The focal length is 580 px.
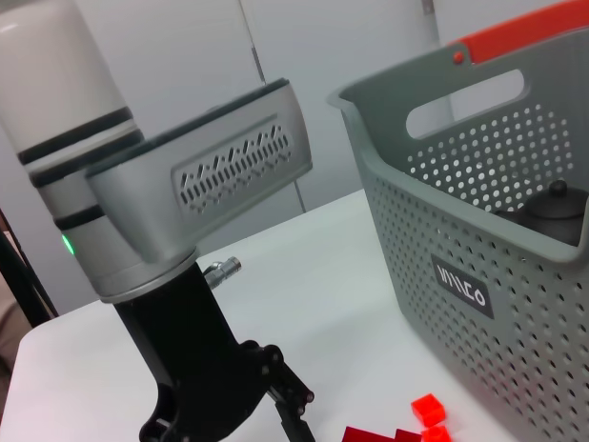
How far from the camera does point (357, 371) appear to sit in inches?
17.31

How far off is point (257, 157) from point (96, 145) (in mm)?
73

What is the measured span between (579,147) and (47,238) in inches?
25.66

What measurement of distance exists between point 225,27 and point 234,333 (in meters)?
0.393

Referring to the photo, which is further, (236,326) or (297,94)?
(297,94)

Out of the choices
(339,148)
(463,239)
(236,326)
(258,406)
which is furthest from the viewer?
(339,148)

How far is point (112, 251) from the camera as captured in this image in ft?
0.881

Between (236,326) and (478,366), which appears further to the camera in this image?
(236,326)

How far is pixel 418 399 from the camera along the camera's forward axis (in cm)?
39.6

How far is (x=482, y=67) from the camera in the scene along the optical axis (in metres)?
0.461

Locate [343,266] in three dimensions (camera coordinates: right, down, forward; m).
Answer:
(0.050, 0.046, 0.587)

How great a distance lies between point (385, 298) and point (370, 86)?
18.9 centimetres

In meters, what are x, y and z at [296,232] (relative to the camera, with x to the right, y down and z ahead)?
(0.003, 0.014, 0.693)

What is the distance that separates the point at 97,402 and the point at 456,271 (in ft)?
1.136

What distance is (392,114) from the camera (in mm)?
450

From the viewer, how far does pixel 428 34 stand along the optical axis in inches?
29.98

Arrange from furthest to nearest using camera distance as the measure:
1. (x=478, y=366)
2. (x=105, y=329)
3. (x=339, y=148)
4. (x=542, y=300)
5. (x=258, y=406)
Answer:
(x=339, y=148) > (x=105, y=329) > (x=258, y=406) > (x=478, y=366) > (x=542, y=300)

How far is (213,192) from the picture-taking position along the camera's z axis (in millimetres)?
267

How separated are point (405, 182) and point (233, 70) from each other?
18.79 inches

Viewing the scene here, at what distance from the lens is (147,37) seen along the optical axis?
27.93 inches

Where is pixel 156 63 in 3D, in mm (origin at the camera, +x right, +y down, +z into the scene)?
(-171, -196, 723)

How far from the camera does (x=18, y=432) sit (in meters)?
0.498

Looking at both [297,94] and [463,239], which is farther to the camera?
[297,94]
